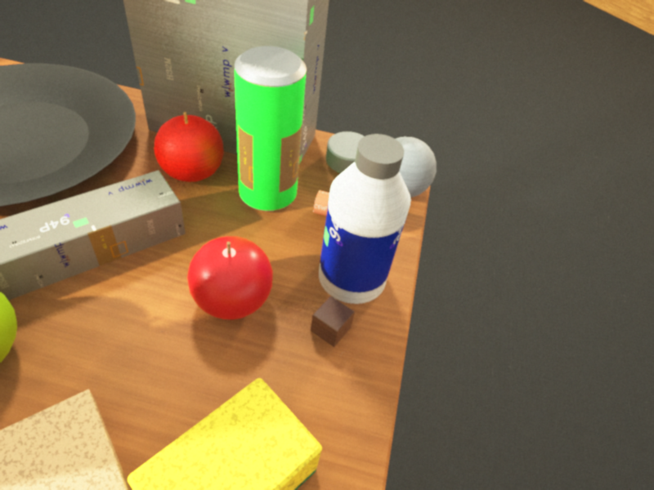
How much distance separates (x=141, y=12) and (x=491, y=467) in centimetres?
122.5

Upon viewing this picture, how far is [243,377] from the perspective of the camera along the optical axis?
352 mm

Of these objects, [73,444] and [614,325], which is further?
[614,325]

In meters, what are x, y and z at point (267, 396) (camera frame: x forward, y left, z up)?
(0.304, 0.035, -0.091)

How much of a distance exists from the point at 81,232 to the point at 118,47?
2280mm

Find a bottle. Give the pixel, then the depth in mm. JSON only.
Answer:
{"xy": [365, 221], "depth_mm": 335}

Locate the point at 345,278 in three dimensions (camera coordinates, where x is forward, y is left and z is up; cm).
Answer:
(38.2, -1.4, -2.5)

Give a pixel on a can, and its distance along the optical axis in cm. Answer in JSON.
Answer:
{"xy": [269, 125], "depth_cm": 38.7}

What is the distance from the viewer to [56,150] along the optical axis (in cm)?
48.0

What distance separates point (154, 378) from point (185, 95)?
26.4 centimetres

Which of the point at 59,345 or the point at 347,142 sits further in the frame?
the point at 347,142

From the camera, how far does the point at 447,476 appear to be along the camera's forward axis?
3.969 feet

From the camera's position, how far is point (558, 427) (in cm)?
132.0

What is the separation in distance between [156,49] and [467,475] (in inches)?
45.72

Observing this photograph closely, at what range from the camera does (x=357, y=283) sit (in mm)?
384

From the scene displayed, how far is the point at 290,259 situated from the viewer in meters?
0.427

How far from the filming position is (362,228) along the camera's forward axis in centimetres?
33.9

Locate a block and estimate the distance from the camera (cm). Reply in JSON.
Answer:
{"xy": [332, 321], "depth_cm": 36.4}

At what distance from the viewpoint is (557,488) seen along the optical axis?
121.7 cm

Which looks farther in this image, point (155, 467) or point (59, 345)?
point (59, 345)
